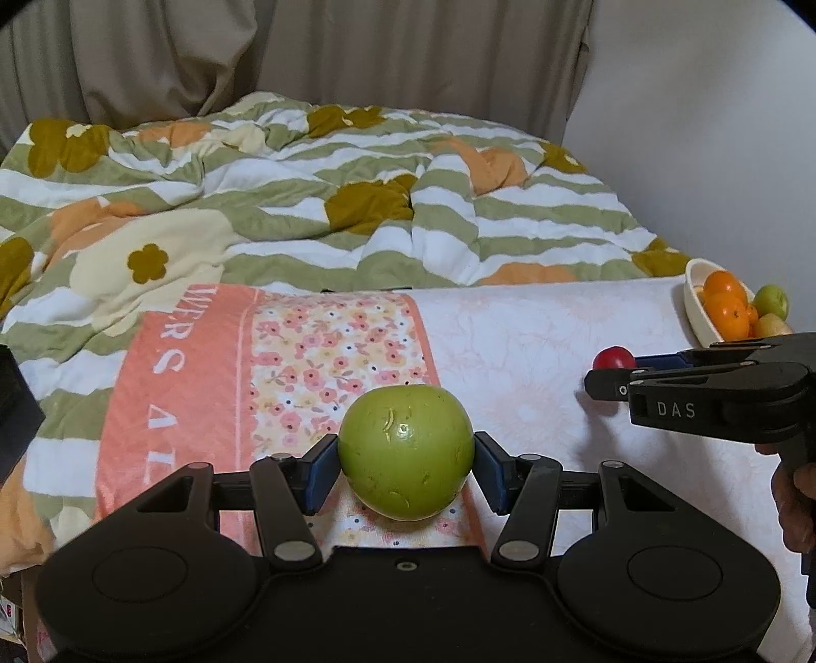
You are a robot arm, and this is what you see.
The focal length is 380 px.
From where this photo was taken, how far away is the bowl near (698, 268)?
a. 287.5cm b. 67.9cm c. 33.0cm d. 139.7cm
c
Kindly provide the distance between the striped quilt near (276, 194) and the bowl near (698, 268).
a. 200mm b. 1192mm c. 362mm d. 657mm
d
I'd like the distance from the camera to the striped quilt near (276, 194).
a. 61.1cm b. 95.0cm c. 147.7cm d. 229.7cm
a
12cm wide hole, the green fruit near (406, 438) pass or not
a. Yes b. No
a
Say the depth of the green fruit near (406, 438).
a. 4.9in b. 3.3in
a
